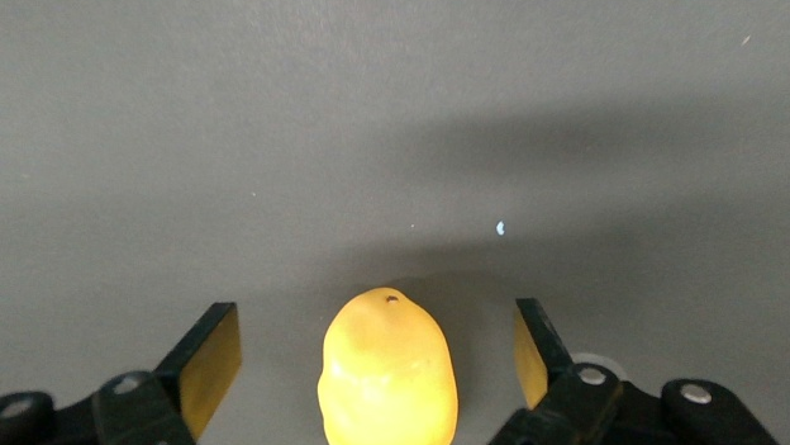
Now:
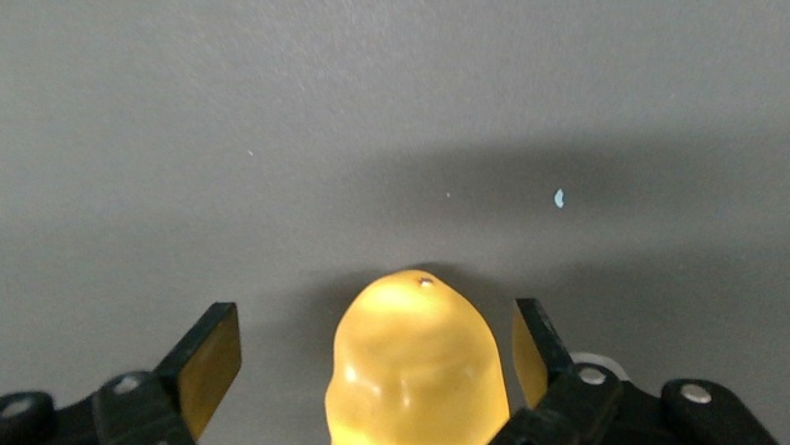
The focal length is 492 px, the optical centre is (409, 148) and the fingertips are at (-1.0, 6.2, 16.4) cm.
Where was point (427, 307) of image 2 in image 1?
[393, 321]
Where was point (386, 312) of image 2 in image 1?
[361, 326]
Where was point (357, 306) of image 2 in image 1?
[339, 319]
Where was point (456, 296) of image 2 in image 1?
[418, 309]
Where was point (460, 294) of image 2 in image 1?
[421, 308]
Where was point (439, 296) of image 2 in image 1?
[404, 310]
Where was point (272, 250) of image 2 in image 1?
[272, 238]
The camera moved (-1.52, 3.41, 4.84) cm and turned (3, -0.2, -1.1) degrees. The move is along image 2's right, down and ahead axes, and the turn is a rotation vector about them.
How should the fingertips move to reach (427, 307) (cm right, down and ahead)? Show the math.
Same point in image 1: (393, 321)
Lens distortion: small
Corrected for the turn = (393, 321) rotated by (-3, 0.2, 1.1) degrees = (391, 350)
Disparity in y = 350 - 307 = 43 px
Pixels from centre = 350 - 148 = 202 px
Depth = (focal length · move down - pixels from centre · move ahead) / disparity = (492 · 3.41 - 202 · 4.84) / 43 = (1677.72 - 977.68) / 43 = 700.04 / 43 = 16.3 cm
Right of the camera = (x - centre x) · depth / focal length = (427 - 409) · 16.3 / 492 = 0.6 cm
Down from the camera = (y - centre y) · depth / focal length = (307 - 148) · 16.3 / 492 = 5.3 cm
Offset = (right, down, depth) - fingertips = (0.6, 5.3, 16.3) - (-1.0, 6.2, 16.4) = (1.6, -0.9, -0.1) cm
Between the fingers? yes
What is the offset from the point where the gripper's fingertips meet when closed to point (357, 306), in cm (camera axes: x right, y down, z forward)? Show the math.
Same point in image 1: (339, 319)
Lens distortion: small
Corrected for the turn = (339, 319) rotated by (-3, 0.2, 1.1) degrees = (336, 347)
Disparity in y = 347 - 306 = 41 px
Pixels from centre = 347 - 148 = 199 px
Depth = (focal length · move down - pixels from centre · move ahead) / disparity = (492 · 3.41 - 199 · 4.84) / 41 = (1677.72 - 963.16) / 41 = 714.56 / 41 = 17.4 cm
Right of the camera = (x - centre x) · depth / focal length = (357 - 409) · 17.4 / 492 = -1.8 cm
Down from the camera = (y - centre y) · depth / focal length = (306 - 148) · 17.4 / 492 = 5.6 cm
Offset = (right, down, depth) - fingertips = (-1.8, 5.6, 17.4) - (-1.0, 6.2, 16.4) = (-0.8, -0.6, 1.0) cm
Between the fingers? maybe
